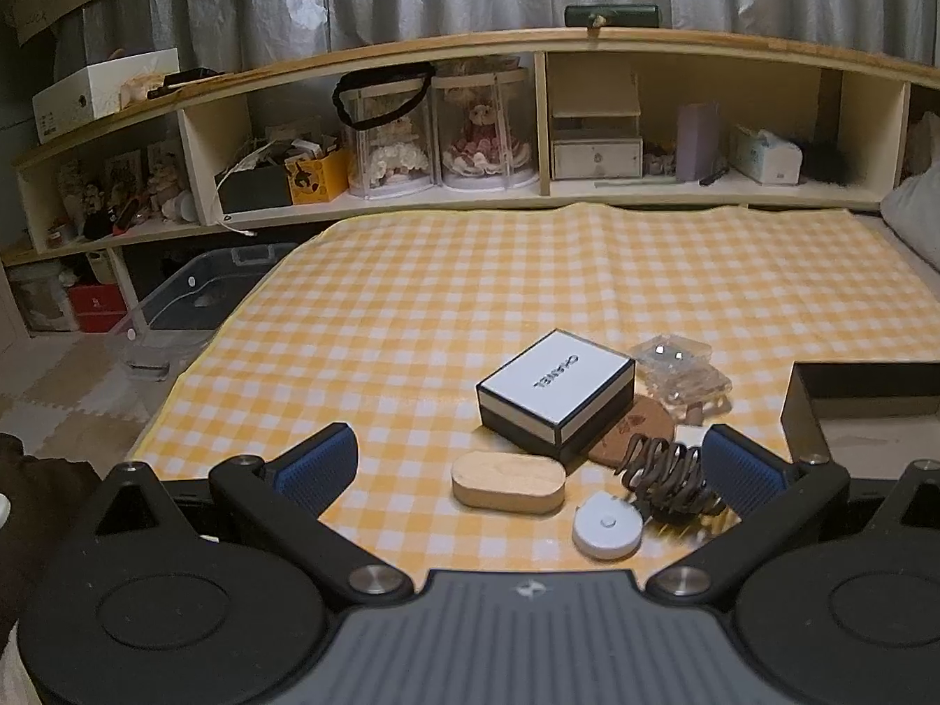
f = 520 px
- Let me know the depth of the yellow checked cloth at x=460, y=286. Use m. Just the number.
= 0.689
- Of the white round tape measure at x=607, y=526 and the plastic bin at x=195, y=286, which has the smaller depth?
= white round tape measure
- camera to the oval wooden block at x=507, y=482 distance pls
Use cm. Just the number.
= 39.4
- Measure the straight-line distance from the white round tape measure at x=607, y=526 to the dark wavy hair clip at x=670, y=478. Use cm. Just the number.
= 5.9
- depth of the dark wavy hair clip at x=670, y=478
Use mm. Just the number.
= 368
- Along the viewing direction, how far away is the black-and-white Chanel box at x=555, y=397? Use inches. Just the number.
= 17.3
